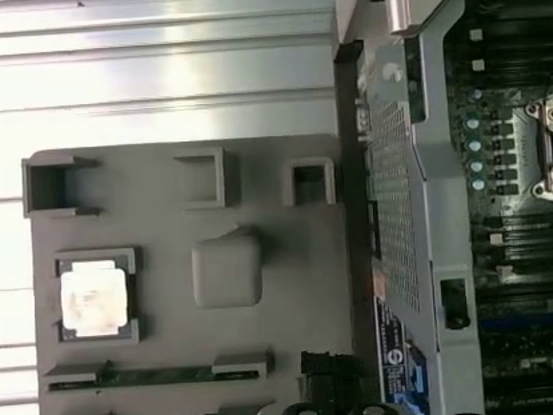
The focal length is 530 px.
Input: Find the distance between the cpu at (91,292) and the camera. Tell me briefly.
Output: About 14.1 in from the camera.
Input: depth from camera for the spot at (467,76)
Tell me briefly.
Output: Depth: 13.7 in.
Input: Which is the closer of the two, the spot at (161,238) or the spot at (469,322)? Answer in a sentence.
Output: I'd say the spot at (469,322).
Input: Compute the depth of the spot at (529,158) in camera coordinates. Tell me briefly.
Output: Approximately 13.9 in.
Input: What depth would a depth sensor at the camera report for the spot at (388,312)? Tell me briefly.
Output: Estimated at 14.0 in.
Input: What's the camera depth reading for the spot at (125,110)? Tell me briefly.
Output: 14.8 in, roughly.
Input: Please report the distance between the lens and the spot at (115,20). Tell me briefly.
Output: Close to 14.7 in.
